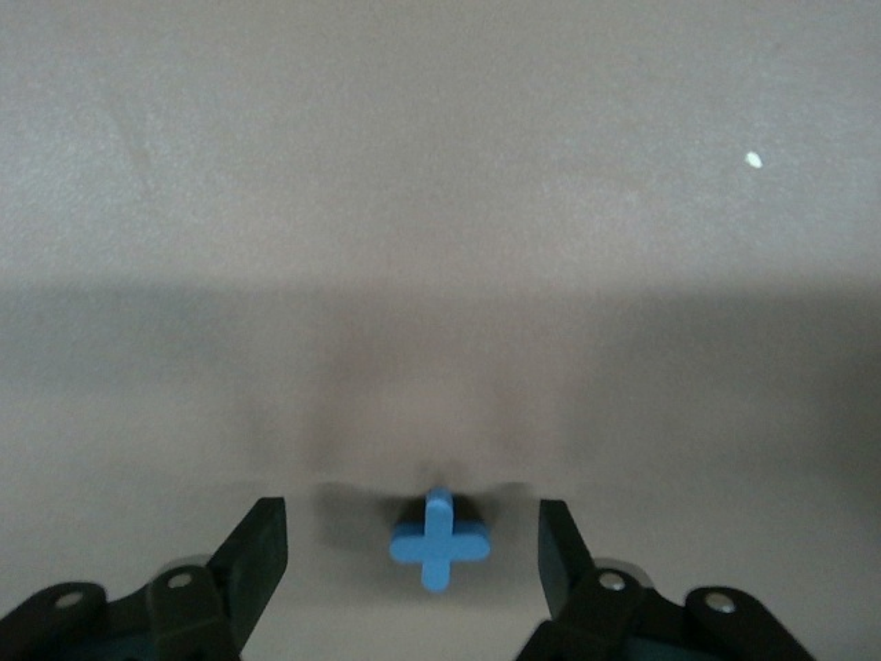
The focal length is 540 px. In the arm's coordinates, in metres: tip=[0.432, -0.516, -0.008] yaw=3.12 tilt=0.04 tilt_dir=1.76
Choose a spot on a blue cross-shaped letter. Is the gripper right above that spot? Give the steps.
Blue cross-shaped letter: at (438, 541)
Where the gripper would land: (411, 538)
Error right in the image ≈ 0.008 m
Error up in the image ≈ 0.000 m
Image right, in the arm's axes = (cos(yaw), sin(yaw)) = (cos(3.12), sin(3.12)) = (-1.000, 0.022)
Image up, in the arm's axes = (-sin(yaw), cos(yaw)) = (-0.022, -1.000)
Move = error right × image right + error up × image up = 0.008 × (-1.000, 0.022) + 0.000 × (-0.022, -1.000) = (-0.008, 0.000) m
New position = tip + move = (0.432, -0.516) + (-0.008, 0.000) = (0.424, -0.516) m
Length of the move = √((-0.008)² + 0.000²) = 0.008 m
Lined up (within 0.02 m)? 0.008 < 0.02, so yes
